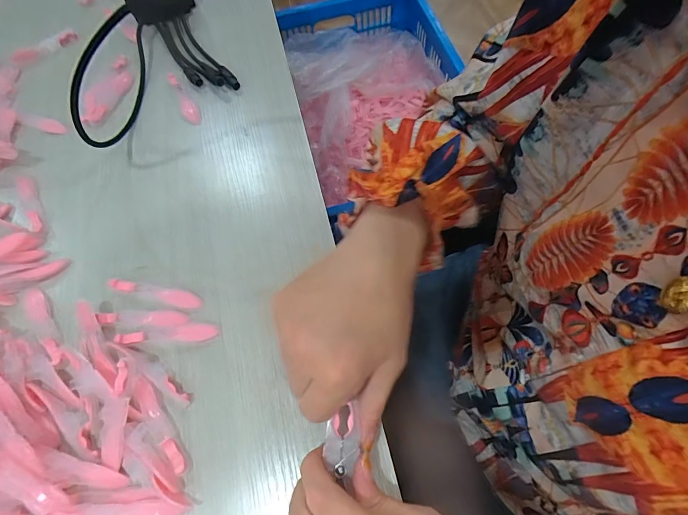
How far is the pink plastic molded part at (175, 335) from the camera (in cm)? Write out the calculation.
Opposite edges: (117, 335), (219, 332)
Actual size ≈ 7.8 cm
Size in pixels = √((219 − 117)² + (335 − 332)²) = 102 px
Focal length ≈ 380 px
Depth = focal length × actual size ÷ size in pixels = 380 × 7.8 ÷ 102 = 29.1 cm
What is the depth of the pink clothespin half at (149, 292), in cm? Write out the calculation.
Opposite edges: (108, 282), (202, 304)
Actual size ≈ 7.9 cm
Size in pixels = √((202 − 108)² + (304 − 282)²) = 97 px
Depth = focal length × actual size ÷ size in pixels = 380 × 7.9 ÷ 97 = 30.9 cm
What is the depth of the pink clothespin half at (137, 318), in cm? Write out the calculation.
Opposite edges: (97, 318), (190, 318)
Actual size ≈ 7.3 cm
Size in pixels = 190 − 97 = 93 px
Depth = focal length × actual size ÷ size in pixels = 380 × 7.3 ÷ 93 = 29.8 cm
